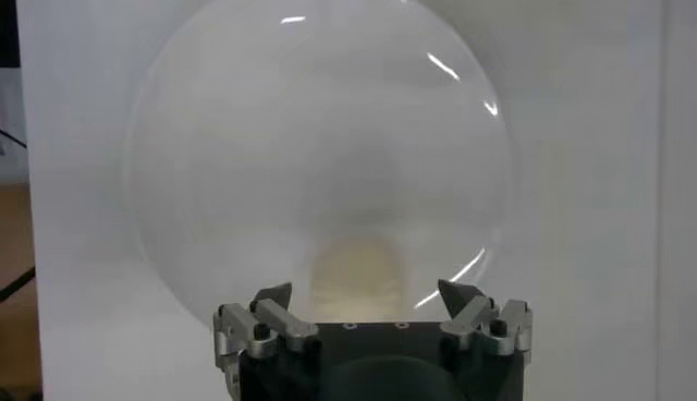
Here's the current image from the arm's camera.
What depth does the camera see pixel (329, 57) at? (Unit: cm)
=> 30.1 centimetres
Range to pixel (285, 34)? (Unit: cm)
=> 28.8 centimetres
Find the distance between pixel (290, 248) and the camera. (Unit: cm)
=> 30.6 centimetres
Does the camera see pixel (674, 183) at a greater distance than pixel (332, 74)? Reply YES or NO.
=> YES
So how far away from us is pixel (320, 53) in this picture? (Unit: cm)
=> 29.9 centimetres
